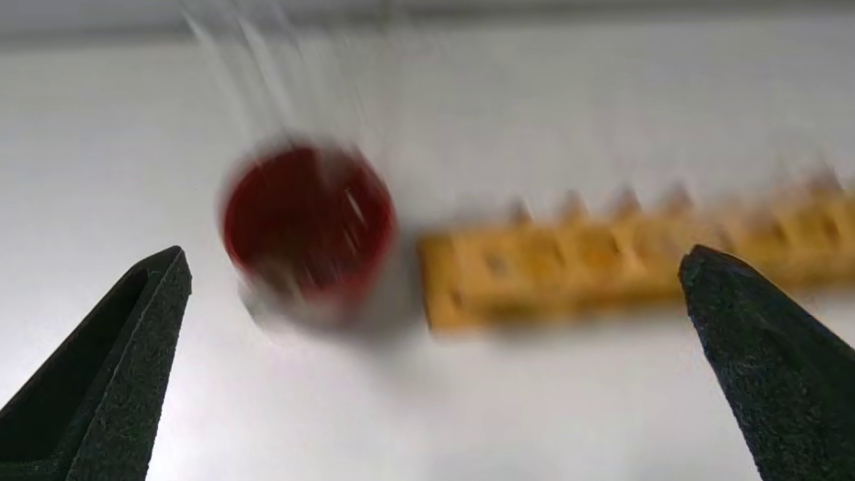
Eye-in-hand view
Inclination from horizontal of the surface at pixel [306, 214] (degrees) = 59
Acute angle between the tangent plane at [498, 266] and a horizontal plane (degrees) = 3
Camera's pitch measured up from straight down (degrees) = 21
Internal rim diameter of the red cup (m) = 0.07
